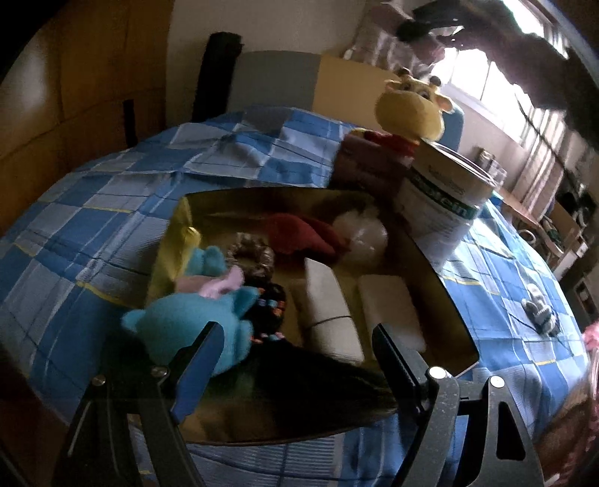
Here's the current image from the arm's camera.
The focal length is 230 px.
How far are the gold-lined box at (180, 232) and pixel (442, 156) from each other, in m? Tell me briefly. Approximately 0.330m.
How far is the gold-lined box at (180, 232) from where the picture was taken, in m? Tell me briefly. 0.257m from the camera.
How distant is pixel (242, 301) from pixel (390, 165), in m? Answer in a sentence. It comes to 0.274m.
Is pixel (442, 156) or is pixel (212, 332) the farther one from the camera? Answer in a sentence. It would be pixel (442, 156).
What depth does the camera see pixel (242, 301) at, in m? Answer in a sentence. It's roughly 0.178m from the lens.
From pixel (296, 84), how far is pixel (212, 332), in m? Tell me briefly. Somewhere around 1.019m.
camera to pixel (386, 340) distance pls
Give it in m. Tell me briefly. Maybe 0.093m.
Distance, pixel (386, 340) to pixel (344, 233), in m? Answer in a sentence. The distance is about 0.201m.
